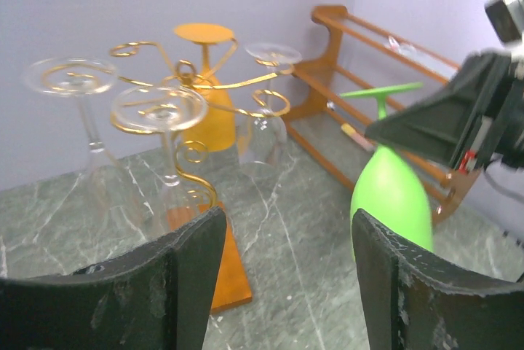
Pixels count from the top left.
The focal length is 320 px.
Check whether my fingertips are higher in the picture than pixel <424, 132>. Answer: No.
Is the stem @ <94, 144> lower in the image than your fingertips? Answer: No.
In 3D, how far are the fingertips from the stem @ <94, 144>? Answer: Distance from the claw tips to the stem @ <94, 144> is estimated at 0.274 m.
